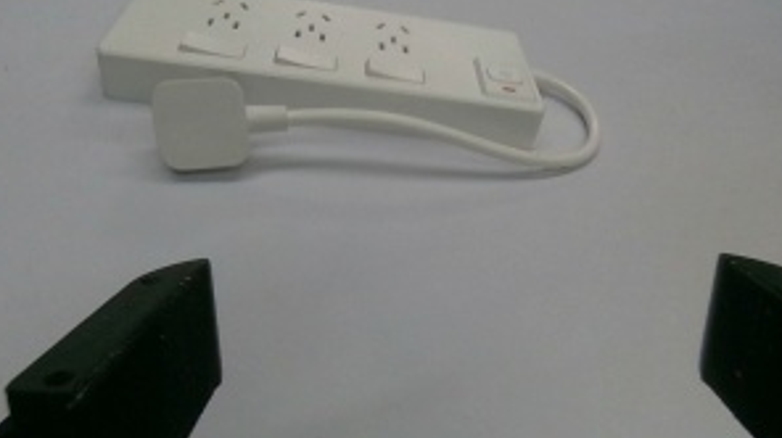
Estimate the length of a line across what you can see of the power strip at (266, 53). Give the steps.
Real span ≈ 21.2 cm
Endpoints: (108, 34), (538, 87)
Span in the image = √((538 − 108)² + (87 − 34)²) = 433 px
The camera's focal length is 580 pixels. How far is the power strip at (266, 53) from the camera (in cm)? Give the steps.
Depth = focal length × real span / span in the image = 580 × 21.2 / 433 = 28.4 cm
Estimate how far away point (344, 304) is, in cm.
21.2
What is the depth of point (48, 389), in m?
0.061
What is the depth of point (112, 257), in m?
0.208
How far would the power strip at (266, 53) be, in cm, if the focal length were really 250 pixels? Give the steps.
Depth = focal length × real span / span in the image = 250 × 21.2 / 433 = 12.2 cm
